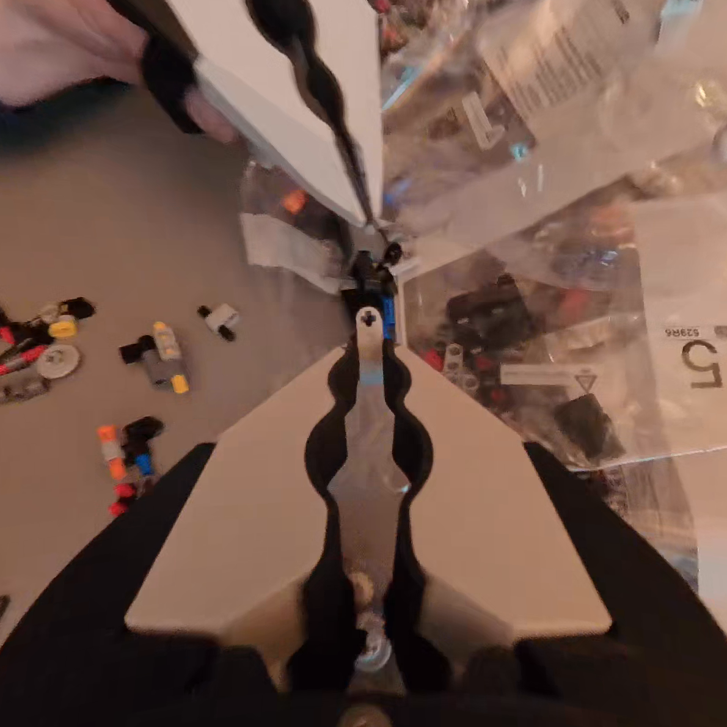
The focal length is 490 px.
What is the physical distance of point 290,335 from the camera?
0.791ft

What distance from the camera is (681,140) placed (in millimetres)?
227

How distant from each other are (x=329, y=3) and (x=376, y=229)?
9.2 centimetres

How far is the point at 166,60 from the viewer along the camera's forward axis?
0.17 m

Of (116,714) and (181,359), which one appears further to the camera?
(181,359)

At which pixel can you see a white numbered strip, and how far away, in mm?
[697,367], 183 mm

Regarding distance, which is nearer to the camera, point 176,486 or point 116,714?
point 116,714

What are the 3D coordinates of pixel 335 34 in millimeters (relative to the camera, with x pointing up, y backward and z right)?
(100, -159, -9)

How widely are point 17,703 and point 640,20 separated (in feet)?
1.37

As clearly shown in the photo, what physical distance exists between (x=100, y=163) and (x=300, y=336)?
172 millimetres

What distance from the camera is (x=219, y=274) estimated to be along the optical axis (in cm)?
26.0

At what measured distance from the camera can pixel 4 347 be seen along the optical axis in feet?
0.82

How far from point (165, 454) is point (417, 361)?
0.485ft

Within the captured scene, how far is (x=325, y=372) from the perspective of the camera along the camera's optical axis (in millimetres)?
116

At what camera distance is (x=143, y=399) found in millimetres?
232

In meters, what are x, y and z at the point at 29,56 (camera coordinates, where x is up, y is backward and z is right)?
(0.139, -0.238, -0.153)

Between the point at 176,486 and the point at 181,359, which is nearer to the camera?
the point at 176,486

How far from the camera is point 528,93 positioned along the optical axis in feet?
0.94
